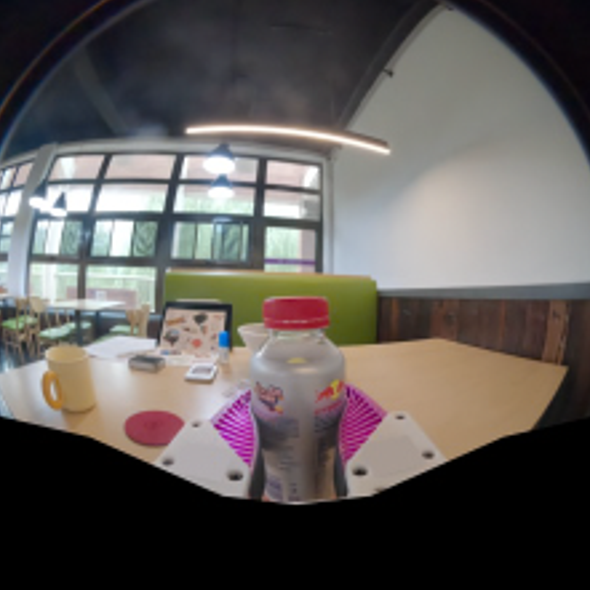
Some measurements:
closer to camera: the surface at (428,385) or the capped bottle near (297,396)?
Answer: capped bottle near (297,396)
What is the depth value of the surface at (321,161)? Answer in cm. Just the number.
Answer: 299.6
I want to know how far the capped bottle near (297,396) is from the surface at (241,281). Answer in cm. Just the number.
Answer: 117.9
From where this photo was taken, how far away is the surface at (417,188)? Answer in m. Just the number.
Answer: 1.259
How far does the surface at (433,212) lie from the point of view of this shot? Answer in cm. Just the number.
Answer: 114.1
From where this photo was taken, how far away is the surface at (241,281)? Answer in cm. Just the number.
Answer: 123.1
